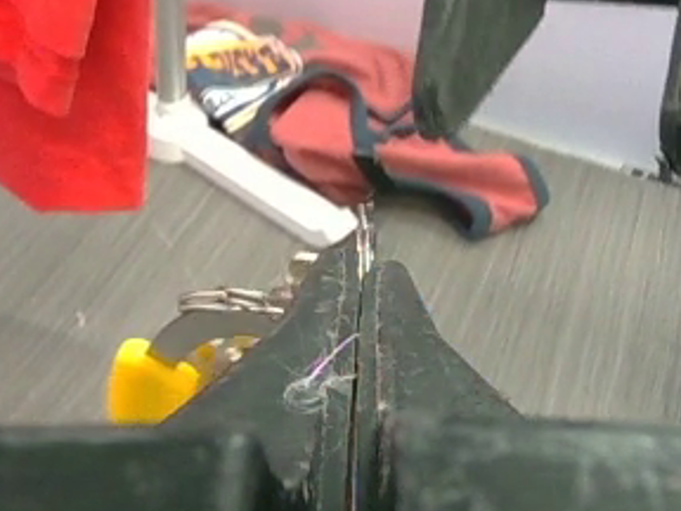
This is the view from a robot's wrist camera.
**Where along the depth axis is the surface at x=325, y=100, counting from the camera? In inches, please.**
~28.5 inches

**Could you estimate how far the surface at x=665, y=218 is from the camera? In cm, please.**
~73.9 centimetres

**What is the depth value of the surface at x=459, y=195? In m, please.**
~0.692 metres

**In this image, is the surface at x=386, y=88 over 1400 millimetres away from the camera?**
no

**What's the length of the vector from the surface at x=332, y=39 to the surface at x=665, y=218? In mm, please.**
~338 millimetres

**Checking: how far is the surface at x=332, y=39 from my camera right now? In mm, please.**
~848 millimetres

